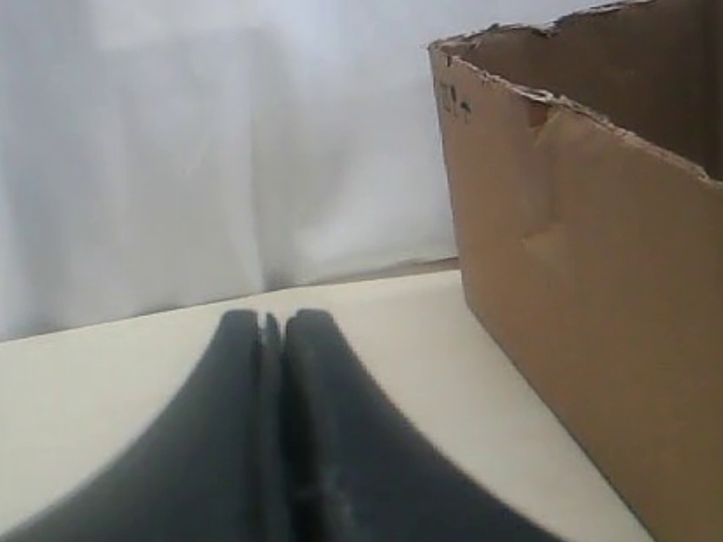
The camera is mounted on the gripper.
The range from the camera to point x=120, y=171 is 644 millimeters.
The estimated distance from point x=386, y=377 to point x=120, y=171 is 257 millimeters.
Looking through the camera, point x=11, y=483 is about 521 millimeters away.
